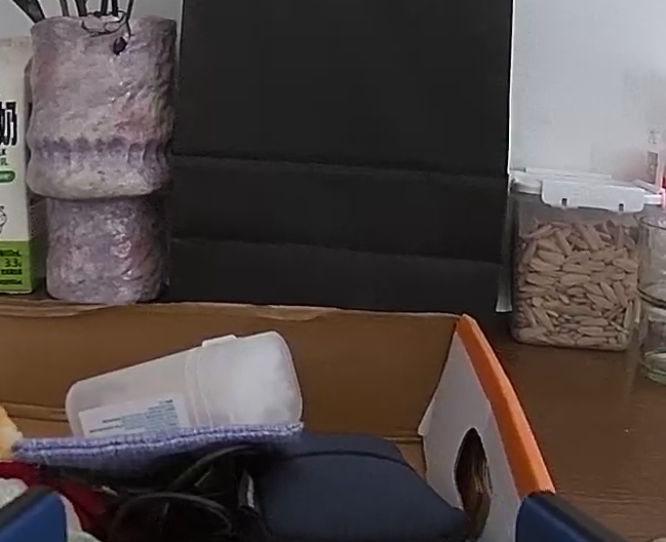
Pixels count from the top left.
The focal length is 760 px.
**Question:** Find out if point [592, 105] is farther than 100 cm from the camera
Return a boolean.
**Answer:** False

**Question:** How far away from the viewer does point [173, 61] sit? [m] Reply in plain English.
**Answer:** In this image, the depth of point [173, 61] is roughly 0.616 m.

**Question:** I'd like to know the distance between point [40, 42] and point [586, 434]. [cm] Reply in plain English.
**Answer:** From point [40, 42] to point [586, 434] it is 49.9 cm.

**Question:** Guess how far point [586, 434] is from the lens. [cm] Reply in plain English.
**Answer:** The estimated depth of point [586, 434] from the camera is 41.2 cm.

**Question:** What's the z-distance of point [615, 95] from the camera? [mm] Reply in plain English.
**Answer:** Looking through the camera, point [615, 95] is about 616 mm away.

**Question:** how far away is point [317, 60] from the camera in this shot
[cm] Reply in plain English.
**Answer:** The camera sees point [317, 60] at a depth of 55.2 cm.

